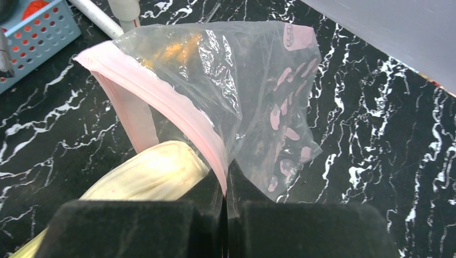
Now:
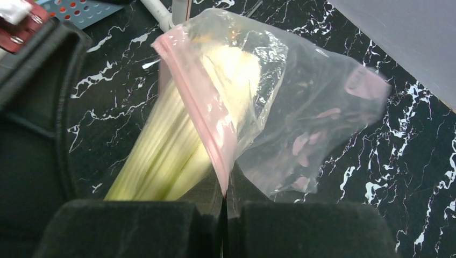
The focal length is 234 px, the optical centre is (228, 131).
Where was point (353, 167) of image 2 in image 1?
[333, 155]
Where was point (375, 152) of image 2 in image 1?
[355, 136]
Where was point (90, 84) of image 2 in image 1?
[58, 116]
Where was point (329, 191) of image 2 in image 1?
[312, 182]
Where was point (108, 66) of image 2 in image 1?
[74, 95]
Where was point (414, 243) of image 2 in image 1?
[406, 220]
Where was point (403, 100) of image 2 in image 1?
[377, 79]
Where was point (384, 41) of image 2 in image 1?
[350, 22]
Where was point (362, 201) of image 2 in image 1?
[347, 187]
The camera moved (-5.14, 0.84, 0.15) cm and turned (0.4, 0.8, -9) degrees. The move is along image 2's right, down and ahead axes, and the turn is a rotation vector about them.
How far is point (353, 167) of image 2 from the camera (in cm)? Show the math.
In image 1: (333, 155)
Lens distortion: small
Without the rotation = (333, 155) rotated by (-0.4, -0.8, 9) degrees = (324, 172)
Disparity in x = 324 - 353 = -29 px
Pixels from centre = 324 - 228 = 96 px
Depth = (focal length × move right - pixels from centre × move ahead) / disparity = (234 × (-5.14) - 96 × 0.15) / (-29) = (-1202.76 - 14.4) / (-29) = -1217.16 / (-29) = 42.0 cm
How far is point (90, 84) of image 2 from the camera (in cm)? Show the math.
In image 1: (58, 116)
Lens distortion: small
Without the rotation = (58, 116) rotated by (-0.4, -0.8, 9) degrees = (57, 91)
Disparity in x = 57 - 90 = -33 px
Pixels from centre = 57 - 228 = -171 px
Depth = (focal length × move right - pixels from centre × move ahead) / disparity = (234 × (-5.14) - (-171) × 0.15) / (-33) = (-1202.76 - (-25.65)) / (-33) = -1177.11 / (-33) = 35.7 cm
